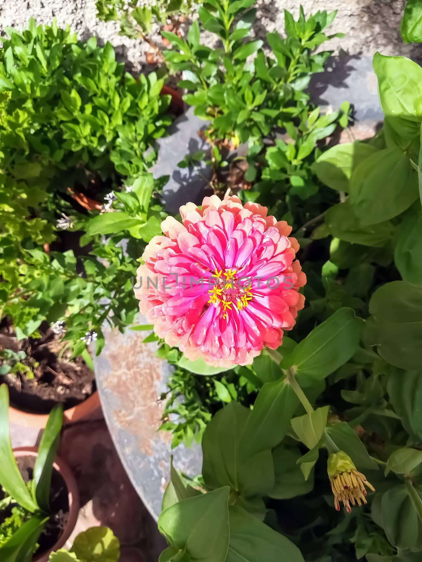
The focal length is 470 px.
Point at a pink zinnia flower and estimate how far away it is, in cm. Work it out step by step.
Position in the image: (221, 281)
Endpoints: (180, 350), (263, 207)
Apparent span = √((263 - 180)² + (350 - 207)²) = 165 px
Physical span ≈ 9.9 cm
Depth = focal length · physical span / apparent span = 470 · 9.9 / 165 = 28.2 cm
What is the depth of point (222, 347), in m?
0.278
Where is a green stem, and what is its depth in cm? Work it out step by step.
Position in the image: (299, 392)
Endpoints: (287, 370), (311, 413)
Apparent span = √((311 - 287)² + (413 - 370)²) = 49 px
Physical span ≈ 3.2 cm
Depth = focal length · physical span / apparent span = 470 · 3.2 / 49 = 30.7 cm
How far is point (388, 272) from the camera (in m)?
0.442
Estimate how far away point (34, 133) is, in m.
0.419
